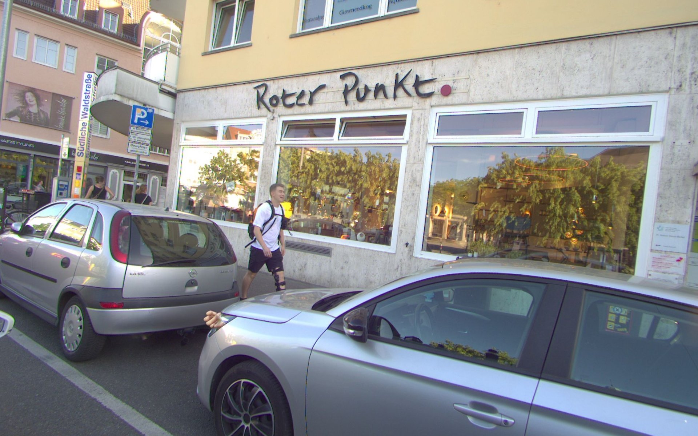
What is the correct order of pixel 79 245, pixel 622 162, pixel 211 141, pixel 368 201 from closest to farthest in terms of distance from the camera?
pixel 79 245 < pixel 622 162 < pixel 211 141 < pixel 368 201

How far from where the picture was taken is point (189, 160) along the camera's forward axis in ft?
33.9

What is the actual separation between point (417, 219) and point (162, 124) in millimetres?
8806

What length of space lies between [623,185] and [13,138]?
1145 inches

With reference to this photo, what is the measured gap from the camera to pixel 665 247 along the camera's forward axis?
470cm

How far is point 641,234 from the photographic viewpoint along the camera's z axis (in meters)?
5.34

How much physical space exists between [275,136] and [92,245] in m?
5.38

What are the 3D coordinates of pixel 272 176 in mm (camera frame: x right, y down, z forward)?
(-1794, -1133, 8256)

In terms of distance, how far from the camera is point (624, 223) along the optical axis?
24.7ft

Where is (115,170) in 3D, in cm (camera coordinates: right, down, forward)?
(-1579, -374, 2410)

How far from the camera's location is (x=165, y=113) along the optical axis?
10.1 m

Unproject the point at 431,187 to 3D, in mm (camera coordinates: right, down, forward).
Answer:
(1489, -707, 6592)

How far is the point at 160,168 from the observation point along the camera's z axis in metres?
25.7

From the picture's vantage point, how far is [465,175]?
11320mm

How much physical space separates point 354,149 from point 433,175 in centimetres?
182

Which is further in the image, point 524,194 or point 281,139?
point 524,194

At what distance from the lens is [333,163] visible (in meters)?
16.8

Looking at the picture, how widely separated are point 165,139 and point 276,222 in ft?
35.2

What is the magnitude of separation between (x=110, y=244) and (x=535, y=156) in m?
6.38

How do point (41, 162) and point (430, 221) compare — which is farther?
point (41, 162)

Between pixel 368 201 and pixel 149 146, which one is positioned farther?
pixel 368 201

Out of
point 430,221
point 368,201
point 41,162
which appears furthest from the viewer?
point 41,162

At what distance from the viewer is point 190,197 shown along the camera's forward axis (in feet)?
33.1
